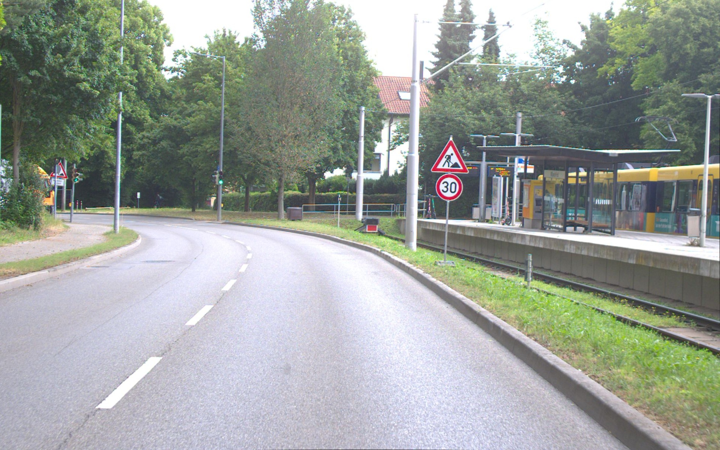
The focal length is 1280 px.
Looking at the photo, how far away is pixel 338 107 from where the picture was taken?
71063mm

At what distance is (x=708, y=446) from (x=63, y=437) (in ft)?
12.8

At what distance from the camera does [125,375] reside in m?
11.0

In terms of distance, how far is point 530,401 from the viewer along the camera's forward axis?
31.8ft

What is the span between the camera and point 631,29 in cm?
7645

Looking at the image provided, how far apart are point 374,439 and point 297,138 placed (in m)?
63.6

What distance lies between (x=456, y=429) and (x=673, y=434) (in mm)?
1469

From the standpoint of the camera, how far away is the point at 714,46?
6579 centimetres

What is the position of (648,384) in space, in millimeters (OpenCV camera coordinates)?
(2144, 1199, 9484)

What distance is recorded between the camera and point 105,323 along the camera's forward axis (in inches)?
612

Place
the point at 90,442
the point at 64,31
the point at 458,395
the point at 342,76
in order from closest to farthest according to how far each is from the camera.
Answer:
the point at 90,442, the point at 458,395, the point at 64,31, the point at 342,76

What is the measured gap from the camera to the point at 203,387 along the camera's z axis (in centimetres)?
1034

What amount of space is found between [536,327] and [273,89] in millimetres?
56230

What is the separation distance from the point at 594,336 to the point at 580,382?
9.00 ft

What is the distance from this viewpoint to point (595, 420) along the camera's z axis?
884 centimetres

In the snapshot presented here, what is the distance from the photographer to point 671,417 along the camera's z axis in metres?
8.02

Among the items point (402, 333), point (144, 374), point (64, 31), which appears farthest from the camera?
point (64, 31)

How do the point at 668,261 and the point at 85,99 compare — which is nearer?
the point at 668,261

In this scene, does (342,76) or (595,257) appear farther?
(342,76)

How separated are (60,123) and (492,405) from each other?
116 feet

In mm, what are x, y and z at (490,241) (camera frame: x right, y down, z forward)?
(5298, 830, 51108)

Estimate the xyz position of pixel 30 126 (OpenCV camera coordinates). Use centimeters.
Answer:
(-1091, -310, 4286)

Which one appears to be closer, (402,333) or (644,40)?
(402,333)
